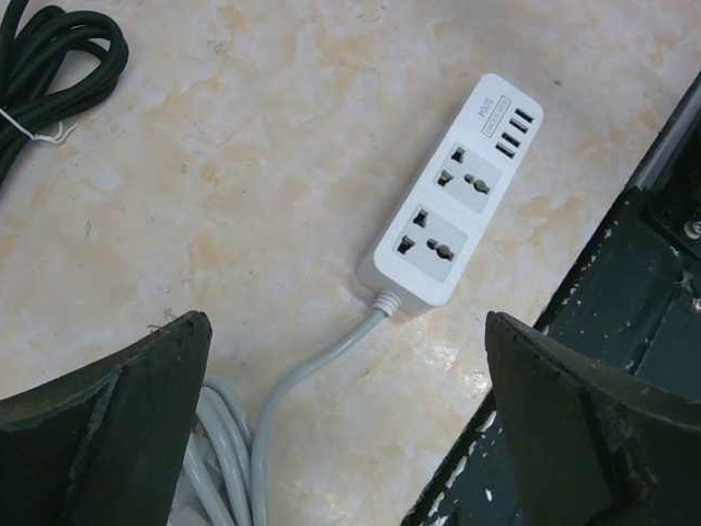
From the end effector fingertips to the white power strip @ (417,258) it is 11.6 cm.
